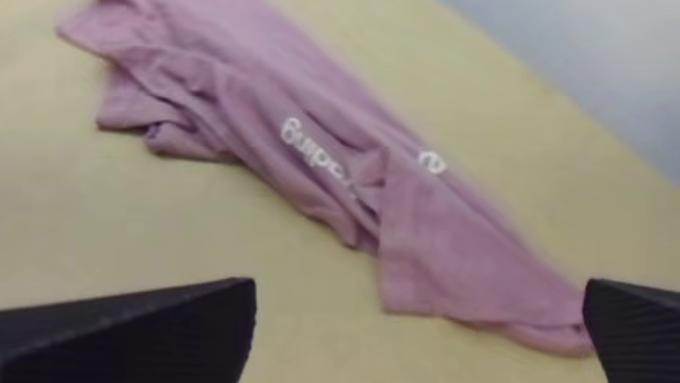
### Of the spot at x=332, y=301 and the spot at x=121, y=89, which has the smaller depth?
the spot at x=332, y=301

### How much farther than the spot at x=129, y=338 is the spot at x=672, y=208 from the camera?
38.6 centimeters

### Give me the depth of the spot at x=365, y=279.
38.5 centimeters

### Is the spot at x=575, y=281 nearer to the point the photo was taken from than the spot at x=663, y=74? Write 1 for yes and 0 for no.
1

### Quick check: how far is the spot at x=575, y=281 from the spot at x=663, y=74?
28.8 centimeters

